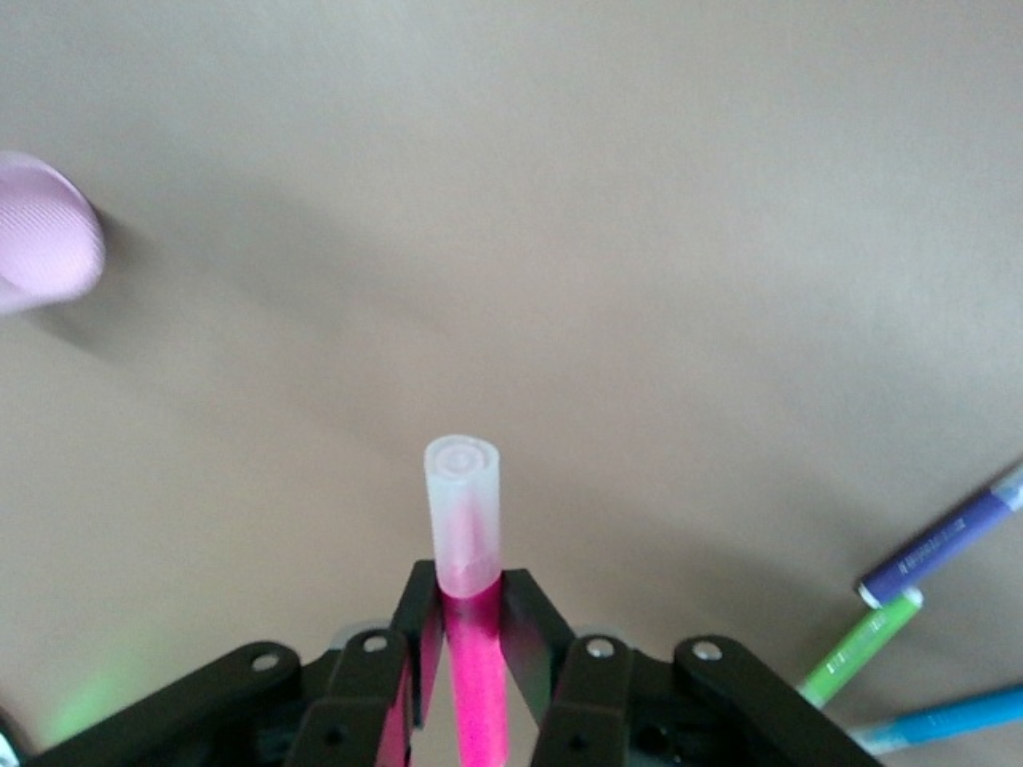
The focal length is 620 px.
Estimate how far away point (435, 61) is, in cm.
31.5
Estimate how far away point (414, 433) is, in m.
0.391
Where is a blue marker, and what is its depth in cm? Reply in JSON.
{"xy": [971, 520], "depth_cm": 36.5}
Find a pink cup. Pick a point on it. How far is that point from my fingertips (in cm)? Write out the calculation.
Where the fingertips would meet: pixel (476, 624), depth ≈ 16.4 cm
Pink cup: pixel (51, 235), depth ≈ 34.2 cm
Ahead = object depth - fingertip depth = 34.2 - 16.4 = 17.8 cm
Right of the fingertips ≈ -24.8 cm
Down from the fingertips ≈ -14.8 cm
Distance = √(ahead² + right² + down²) = √(17.8² + (-24.8)² + (-14.8)²) = 33.9 cm
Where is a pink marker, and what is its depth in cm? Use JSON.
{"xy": [464, 464], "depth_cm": 13.0}
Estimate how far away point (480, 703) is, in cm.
15.9
